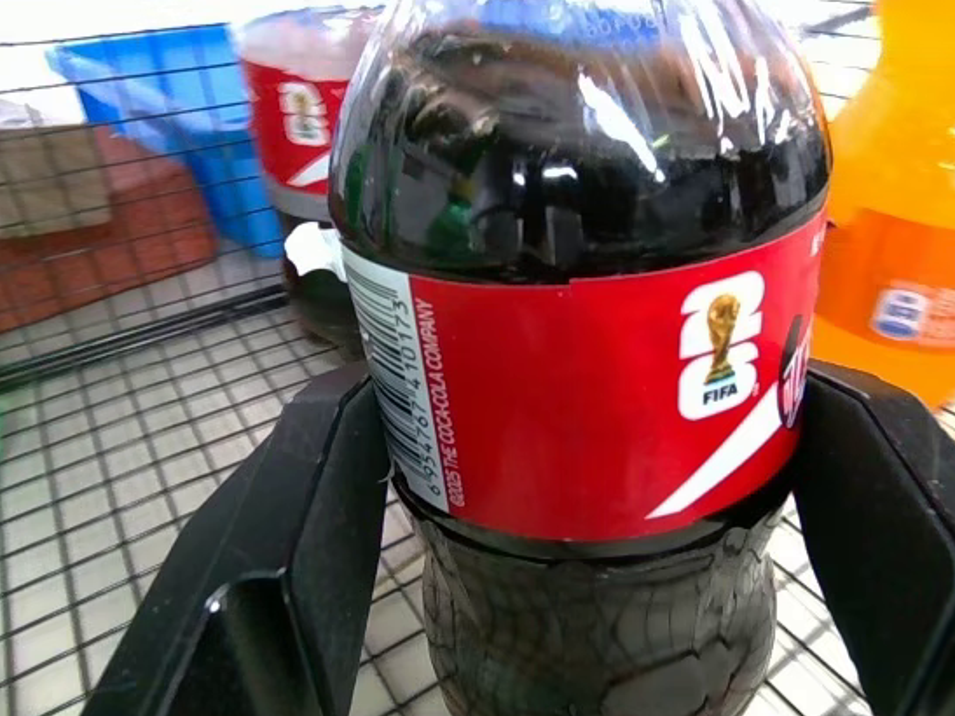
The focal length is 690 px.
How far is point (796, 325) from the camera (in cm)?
7.2
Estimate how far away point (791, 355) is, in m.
0.073
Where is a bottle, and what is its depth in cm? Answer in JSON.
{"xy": [580, 341], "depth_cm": 6.4}
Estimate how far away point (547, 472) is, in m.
0.070
